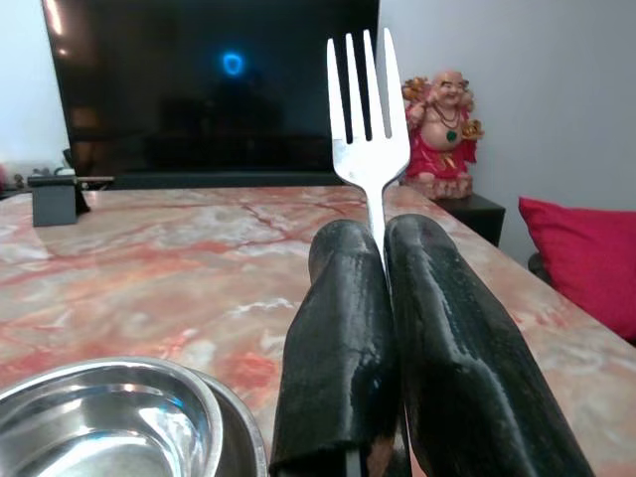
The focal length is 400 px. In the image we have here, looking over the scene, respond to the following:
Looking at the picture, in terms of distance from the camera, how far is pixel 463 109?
4.786ft

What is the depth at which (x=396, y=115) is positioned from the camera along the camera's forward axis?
0.418 ft

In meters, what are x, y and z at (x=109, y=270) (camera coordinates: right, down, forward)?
(-0.254, 0.045, 0.491)

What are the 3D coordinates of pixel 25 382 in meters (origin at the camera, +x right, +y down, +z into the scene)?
(-0.170, 0.087, 0.233)

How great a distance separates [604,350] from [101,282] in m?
0.522

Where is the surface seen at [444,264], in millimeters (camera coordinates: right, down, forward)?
(23, 6, 72)

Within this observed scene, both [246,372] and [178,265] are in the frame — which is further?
[178,265]

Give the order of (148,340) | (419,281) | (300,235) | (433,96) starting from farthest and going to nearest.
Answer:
(433,96), (300,235), (148,340), (419,281)

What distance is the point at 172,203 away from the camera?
77.7 cm

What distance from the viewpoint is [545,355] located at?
34.6 centimetres

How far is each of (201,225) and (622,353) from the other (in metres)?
0.565

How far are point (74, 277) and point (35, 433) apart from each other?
11.38 inches

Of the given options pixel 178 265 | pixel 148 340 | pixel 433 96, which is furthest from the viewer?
pixel 433 96

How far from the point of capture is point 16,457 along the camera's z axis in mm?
215

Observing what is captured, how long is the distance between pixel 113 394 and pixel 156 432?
3.8 cm

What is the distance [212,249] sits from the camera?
556 mm

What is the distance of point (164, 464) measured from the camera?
215 millimetres

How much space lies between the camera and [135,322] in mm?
383

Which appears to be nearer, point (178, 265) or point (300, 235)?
point (178, 265)

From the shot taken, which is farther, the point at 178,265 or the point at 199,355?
the point at 178,265

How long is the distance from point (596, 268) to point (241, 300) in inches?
31.35

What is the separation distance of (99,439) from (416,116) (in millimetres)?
1364

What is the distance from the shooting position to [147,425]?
23.1 cm
